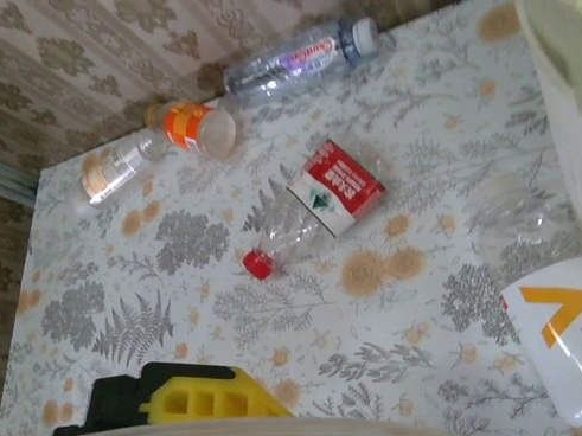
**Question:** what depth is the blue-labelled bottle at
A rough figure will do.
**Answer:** approximately 478 mm

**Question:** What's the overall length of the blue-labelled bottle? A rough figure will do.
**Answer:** approximately 183 mm

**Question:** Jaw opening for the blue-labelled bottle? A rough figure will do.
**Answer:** approximately 52 mm

